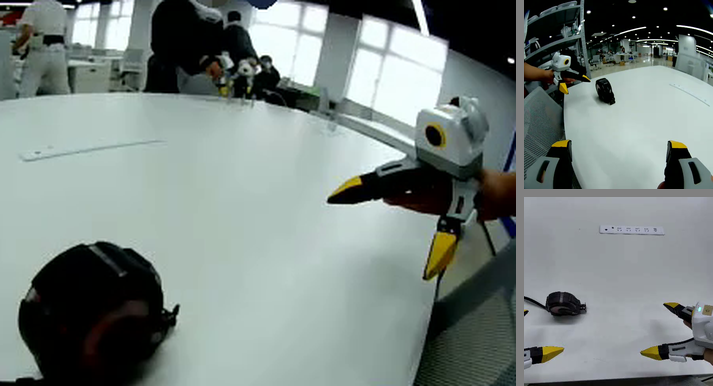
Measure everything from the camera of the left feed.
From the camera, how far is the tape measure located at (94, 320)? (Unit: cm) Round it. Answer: 13 cm
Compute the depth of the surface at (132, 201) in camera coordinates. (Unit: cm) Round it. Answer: 40 cm
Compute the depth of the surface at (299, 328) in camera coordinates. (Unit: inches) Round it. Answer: 11 in
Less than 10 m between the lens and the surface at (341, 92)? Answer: yes
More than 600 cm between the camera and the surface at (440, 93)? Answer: no
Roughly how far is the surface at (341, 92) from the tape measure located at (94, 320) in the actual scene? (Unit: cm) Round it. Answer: 581 cm
